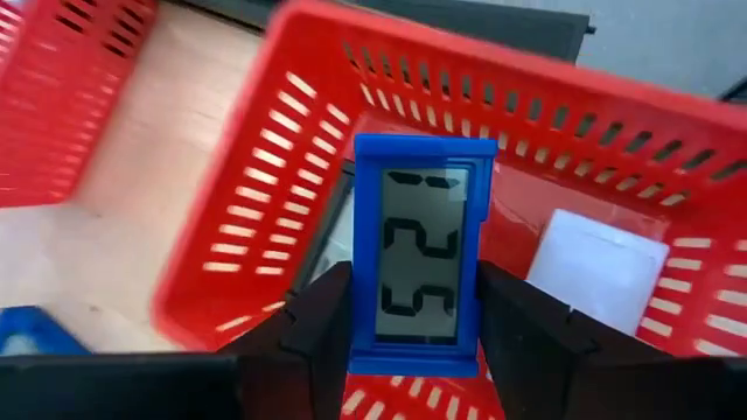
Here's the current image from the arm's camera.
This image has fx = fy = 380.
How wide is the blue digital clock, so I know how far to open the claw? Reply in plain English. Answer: Looks like 0.030 metres.
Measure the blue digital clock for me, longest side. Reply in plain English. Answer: Probably 0.058 metres.
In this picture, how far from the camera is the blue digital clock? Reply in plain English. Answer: The blue digital clock sits about 0.093 metres away.
